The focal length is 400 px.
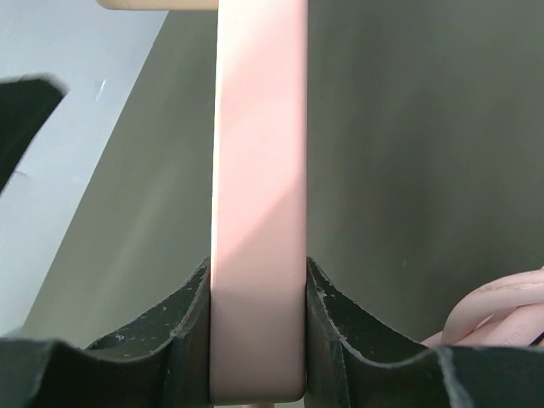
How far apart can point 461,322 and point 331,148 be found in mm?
99

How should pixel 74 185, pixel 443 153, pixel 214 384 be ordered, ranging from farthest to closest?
pixel 74 185
pixel 443 153
pixel 214 384

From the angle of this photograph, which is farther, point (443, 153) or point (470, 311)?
point (443, 153)

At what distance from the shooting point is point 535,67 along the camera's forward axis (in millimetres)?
139

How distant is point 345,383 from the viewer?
0.060m

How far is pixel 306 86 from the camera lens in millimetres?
114

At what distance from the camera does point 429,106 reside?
164 mm

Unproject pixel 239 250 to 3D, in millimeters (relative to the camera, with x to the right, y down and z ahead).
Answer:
(-9, 13, 107)

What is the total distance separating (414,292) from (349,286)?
0.029m

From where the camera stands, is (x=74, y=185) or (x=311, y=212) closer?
(x=311, y=212)

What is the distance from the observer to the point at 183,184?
0.938ft

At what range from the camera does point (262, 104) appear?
0.364 feet

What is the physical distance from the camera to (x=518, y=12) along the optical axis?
14.7 cm

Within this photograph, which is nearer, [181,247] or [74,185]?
[181,247]

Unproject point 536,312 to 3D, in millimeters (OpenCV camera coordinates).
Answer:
(81, 33, 120)

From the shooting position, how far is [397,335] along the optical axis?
78mm

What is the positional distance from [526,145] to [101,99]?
0.425 metres

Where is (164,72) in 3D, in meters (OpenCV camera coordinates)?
(-0.095, -0.115, 0.347)

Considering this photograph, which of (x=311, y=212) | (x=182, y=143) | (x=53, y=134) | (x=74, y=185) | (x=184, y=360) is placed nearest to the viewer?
(x=184, y=360)

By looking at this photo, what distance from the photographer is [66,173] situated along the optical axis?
470 millimetres

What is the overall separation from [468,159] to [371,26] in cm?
8.7

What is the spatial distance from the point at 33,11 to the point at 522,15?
15.84 inches

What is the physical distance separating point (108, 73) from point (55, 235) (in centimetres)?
22.4
